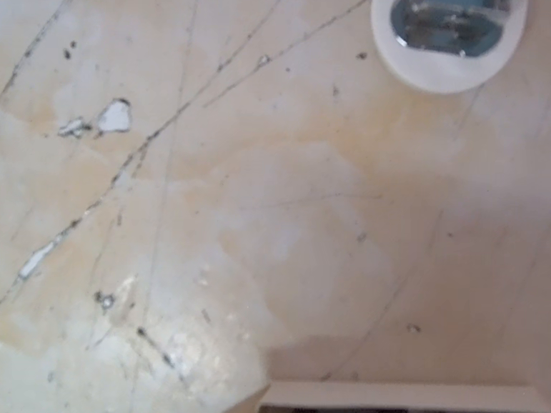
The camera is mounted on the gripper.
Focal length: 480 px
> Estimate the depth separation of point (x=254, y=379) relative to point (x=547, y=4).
2.2 cm
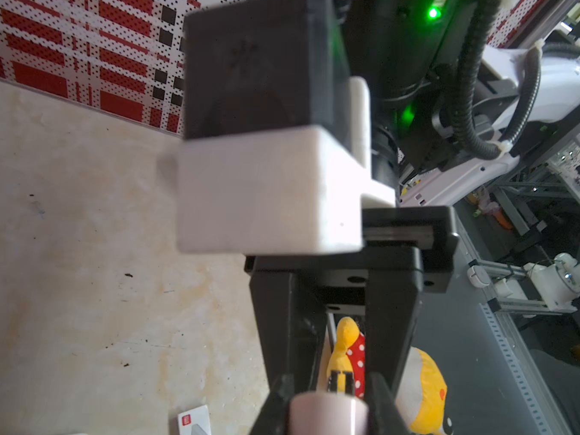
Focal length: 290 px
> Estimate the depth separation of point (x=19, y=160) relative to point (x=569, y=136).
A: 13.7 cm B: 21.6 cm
A
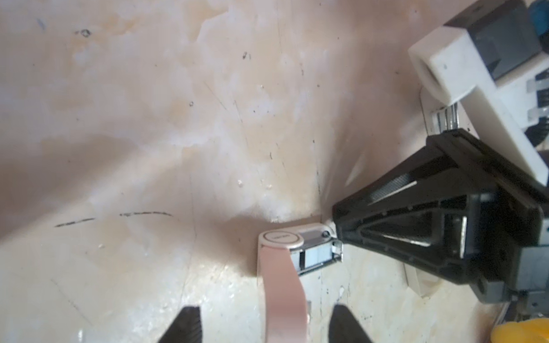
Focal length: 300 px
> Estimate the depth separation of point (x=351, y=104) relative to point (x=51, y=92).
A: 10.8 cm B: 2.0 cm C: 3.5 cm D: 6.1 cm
A
